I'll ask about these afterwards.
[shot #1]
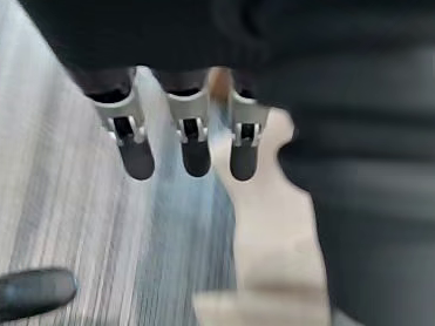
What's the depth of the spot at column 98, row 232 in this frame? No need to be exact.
588 millimeters
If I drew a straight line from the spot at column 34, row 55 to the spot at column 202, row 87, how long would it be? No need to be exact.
632 millimeters
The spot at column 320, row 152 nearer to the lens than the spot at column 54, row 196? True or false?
true
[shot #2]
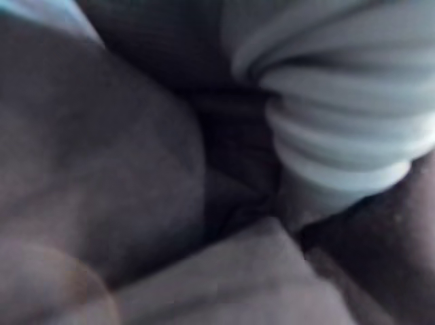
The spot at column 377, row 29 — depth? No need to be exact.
87 millimeters
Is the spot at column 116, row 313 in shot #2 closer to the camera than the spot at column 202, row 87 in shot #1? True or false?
true
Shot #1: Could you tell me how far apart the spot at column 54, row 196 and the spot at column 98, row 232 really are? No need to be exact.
92 millimeters
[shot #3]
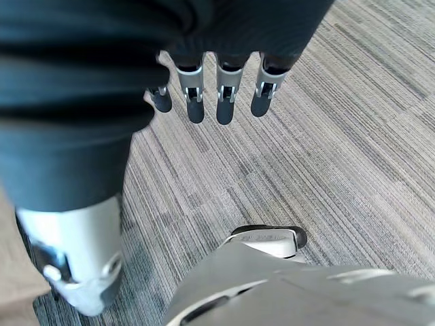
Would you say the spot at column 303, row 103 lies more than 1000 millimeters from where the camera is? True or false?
false
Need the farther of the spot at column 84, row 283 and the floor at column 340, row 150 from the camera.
the floor at column 340, row 150
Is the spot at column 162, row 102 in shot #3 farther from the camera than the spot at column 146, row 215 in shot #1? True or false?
false
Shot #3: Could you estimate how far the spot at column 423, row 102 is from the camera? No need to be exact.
558 millimeters
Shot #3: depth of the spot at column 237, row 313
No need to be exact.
151 millimeters
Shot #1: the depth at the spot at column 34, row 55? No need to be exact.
664 millimeters
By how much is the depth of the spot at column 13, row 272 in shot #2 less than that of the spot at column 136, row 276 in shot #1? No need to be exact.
466 millimeters
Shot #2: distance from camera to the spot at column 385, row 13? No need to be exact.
82 millimeters
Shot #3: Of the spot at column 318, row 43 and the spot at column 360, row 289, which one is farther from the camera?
the spot at column 318, row 43
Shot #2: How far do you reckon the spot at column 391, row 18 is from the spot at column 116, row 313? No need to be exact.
187 millimeters
